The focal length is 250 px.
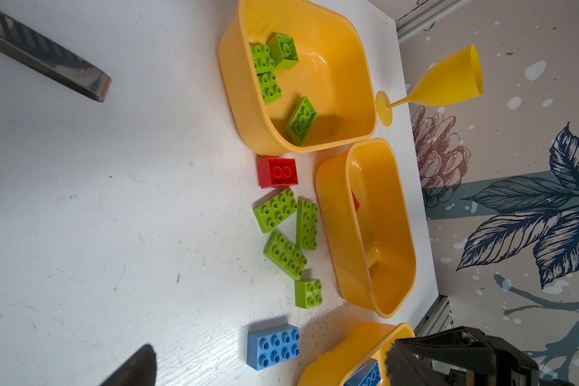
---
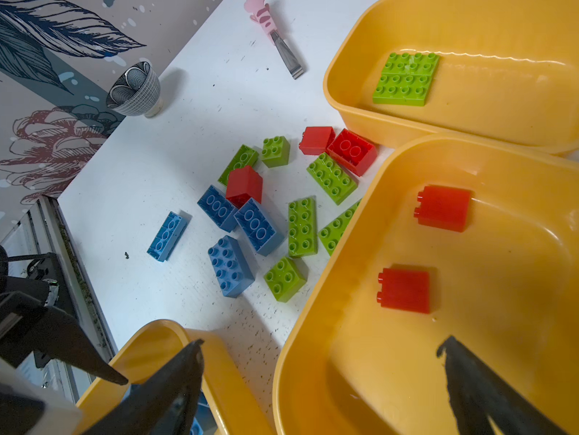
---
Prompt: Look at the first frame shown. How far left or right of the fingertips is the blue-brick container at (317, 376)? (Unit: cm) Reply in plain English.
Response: For the blue-brick container at (317, 376): 5.9 centimeters right.

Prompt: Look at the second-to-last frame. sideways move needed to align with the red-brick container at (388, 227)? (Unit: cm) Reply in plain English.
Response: That's 22.1 centimeters right.

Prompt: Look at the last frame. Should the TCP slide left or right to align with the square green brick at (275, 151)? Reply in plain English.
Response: I'd say left.

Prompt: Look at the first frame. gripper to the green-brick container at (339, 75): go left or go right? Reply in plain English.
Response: Right, that's it.

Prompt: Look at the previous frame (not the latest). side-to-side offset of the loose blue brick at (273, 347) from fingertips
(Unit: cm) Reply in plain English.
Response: About 0.5 centimeters right.

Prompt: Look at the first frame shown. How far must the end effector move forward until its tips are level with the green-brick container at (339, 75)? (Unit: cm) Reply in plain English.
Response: 40.1 centimeters ahead.

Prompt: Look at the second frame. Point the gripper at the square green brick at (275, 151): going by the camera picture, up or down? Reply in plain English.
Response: Should be up.

